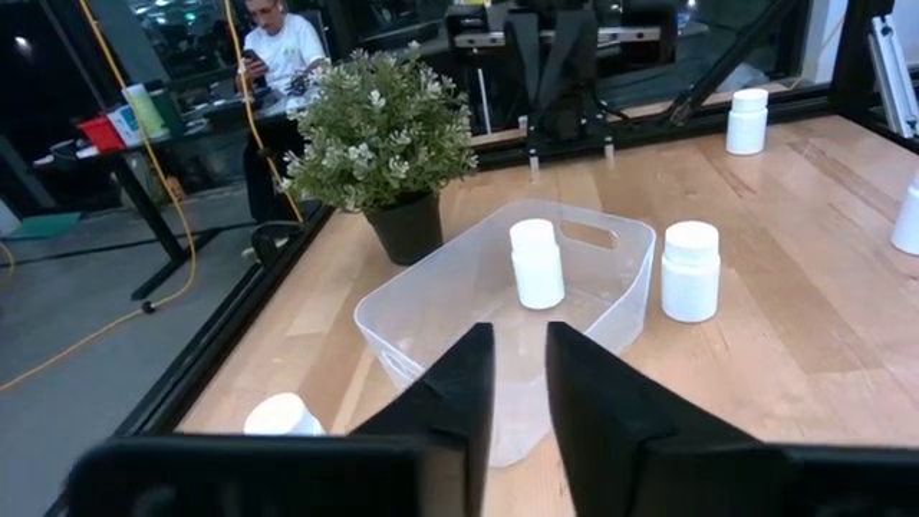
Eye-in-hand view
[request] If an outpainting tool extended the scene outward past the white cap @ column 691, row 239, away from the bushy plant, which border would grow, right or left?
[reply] Right
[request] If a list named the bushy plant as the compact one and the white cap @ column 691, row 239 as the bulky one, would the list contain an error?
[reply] Yes
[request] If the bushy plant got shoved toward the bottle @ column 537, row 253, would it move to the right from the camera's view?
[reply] Yes
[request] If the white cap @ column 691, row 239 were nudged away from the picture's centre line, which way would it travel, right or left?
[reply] Right
